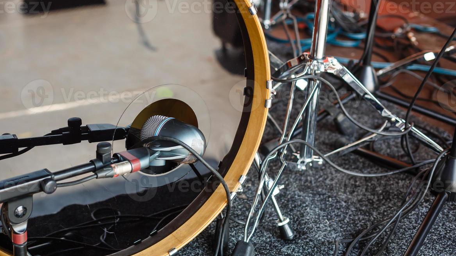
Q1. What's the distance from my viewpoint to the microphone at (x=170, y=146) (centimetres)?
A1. 118.9

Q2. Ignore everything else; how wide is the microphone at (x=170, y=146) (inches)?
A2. 3.0

